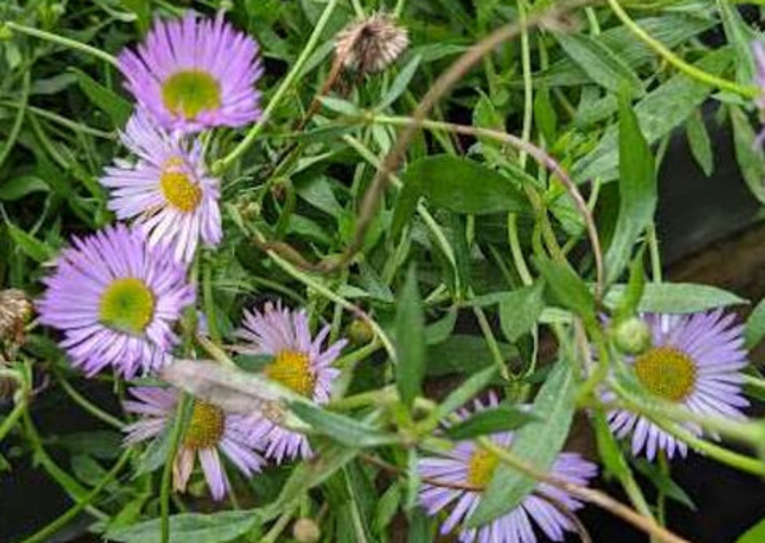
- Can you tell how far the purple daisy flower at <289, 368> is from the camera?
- 0.554 meters
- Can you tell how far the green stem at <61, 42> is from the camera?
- 0.604 meters
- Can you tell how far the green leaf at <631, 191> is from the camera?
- 0.516 meters
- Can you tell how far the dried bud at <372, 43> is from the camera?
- 0.526 meters
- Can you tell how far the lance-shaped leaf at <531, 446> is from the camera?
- 0.504 meters
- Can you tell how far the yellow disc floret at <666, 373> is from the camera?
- 0.562 meters
